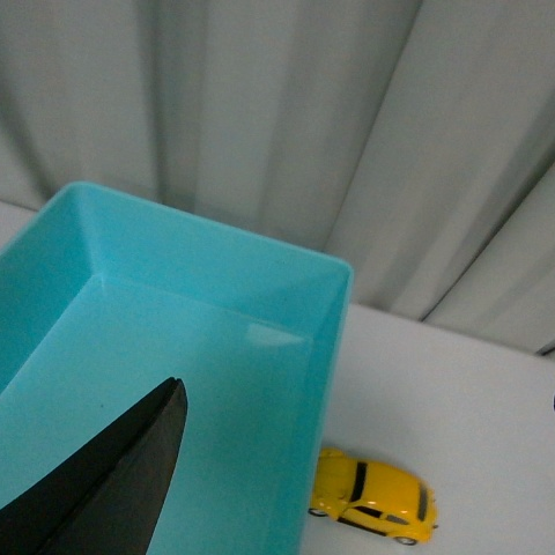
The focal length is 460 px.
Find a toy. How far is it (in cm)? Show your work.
Position in the image: (371, 496)
Opposite edges: (366, 528), (386, 464)
Size in the image = sqrt((386 - 366)^2 + (528 - 464)^2) = 67 px
True size: about 4.8 cm
Distance = focal length * true size / size in the image = 460 * 4.8 / 67 = 33.0 cm
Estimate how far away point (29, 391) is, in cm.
35.7
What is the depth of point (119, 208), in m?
0.380
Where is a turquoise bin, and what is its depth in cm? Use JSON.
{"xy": [121, 291], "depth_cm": 44.0}
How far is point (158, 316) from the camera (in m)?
0.432
